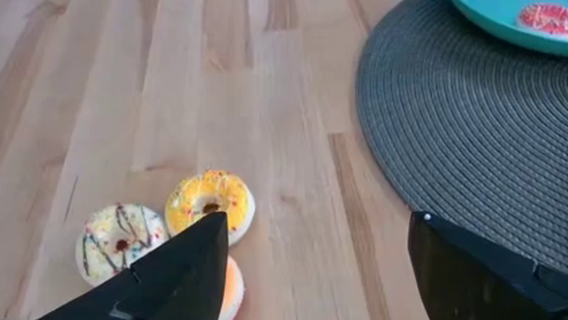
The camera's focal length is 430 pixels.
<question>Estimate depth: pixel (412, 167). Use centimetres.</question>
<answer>It's 26.4 centimetres away.</answer>
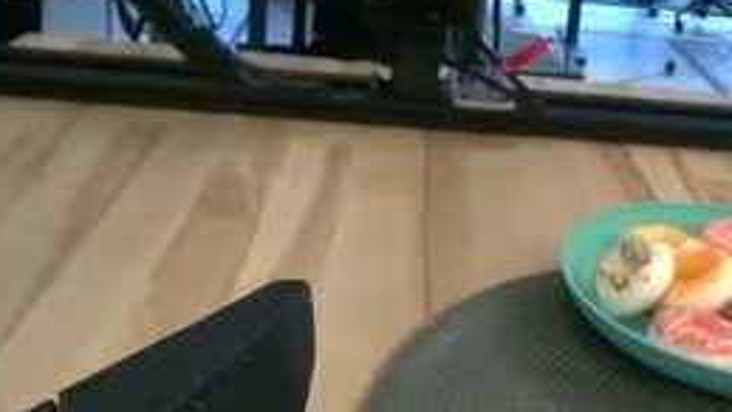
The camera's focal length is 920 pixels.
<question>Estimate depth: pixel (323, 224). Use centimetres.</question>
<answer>It's 56.7 centimetres away.</answer>
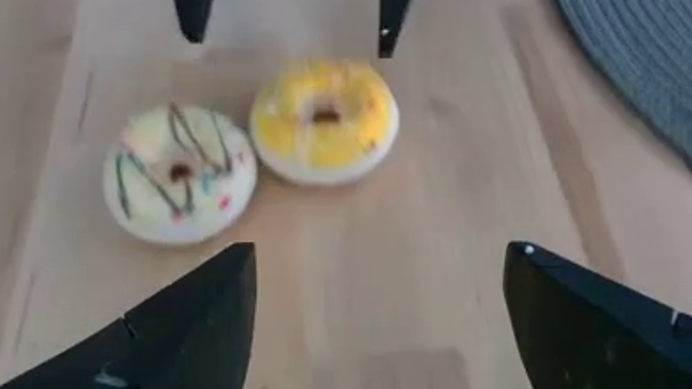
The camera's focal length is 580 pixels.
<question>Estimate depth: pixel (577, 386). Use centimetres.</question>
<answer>It's 8.5 centimetres away.</answer>
